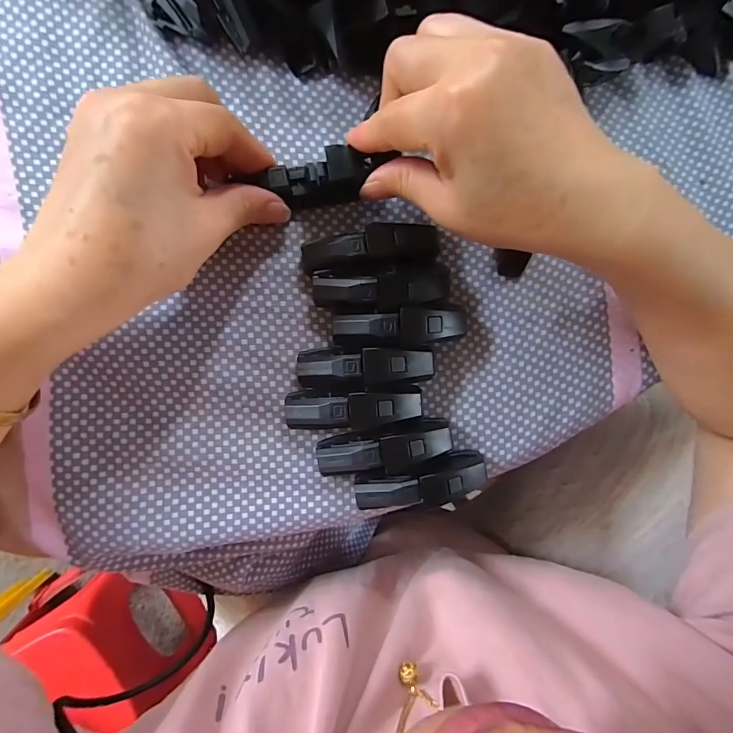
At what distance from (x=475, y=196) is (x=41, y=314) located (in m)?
0.169

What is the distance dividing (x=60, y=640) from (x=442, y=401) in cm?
80.4

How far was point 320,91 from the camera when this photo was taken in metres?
0.228

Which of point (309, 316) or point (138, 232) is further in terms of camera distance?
point (309, 316)

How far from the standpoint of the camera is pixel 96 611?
728 millimetres

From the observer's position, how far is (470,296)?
0.238 meters

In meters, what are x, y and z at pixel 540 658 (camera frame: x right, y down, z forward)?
(0.087, 0.146, 0.208)

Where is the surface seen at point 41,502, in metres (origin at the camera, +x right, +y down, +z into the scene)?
(-0.167, 0.070, 0.213)

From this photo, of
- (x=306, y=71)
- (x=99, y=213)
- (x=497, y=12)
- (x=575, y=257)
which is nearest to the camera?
(x=99, y=213)

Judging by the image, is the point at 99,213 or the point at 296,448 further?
the point at 296,448

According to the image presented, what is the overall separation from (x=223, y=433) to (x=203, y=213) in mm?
112

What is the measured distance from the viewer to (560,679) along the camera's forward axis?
19.8cm

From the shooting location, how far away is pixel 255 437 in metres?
0.224

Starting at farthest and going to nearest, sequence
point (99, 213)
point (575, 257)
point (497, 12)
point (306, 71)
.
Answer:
point (306, 71), point (497, 12), point (575, 257), point (99, 213)

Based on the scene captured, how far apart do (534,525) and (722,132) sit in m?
0.339

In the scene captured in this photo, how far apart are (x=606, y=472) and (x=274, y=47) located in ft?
1.271

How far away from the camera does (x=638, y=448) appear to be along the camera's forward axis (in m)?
0.342

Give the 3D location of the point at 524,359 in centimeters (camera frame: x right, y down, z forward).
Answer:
(9.1, -0.4, 24.0)

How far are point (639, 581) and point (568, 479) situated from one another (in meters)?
0.093

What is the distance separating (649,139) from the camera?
0.246 metres

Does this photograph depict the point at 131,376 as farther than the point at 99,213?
Yes

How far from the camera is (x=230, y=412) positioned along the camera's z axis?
0.224m

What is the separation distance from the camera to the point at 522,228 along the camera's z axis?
0.543ft
